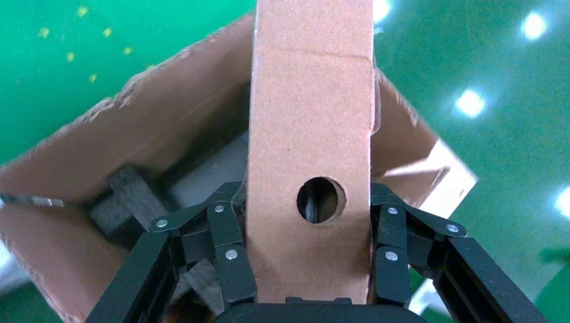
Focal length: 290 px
**Question:** Please tell me the depth of point (530, 60) as seen from the camera. Give it in centimeters. Round it. Tell me briefly.
**Answer:** Point (530, 60) has a depth from the camera of 56cm.

**Question:** What distance is point (542, 36) from the camera at in centimeters? Round it. Tell me briefly.
**Answer:** Along the camera's viewing axis, point (542, 36) is 57cm out.

**Question:** Range to point (540, 66) in centimeters? Round it. Tell me briefly.
**Answer:** The estimated depth of point (540, 66) from the camera is 56cm.

**Question:** So how far is point (530, 60) from point (542, 36) in centimeters? Round it. Tell me briefly.
**Answer:** Taking depth into account, point (530, 60) and point (542, 36) are 6cm apart.

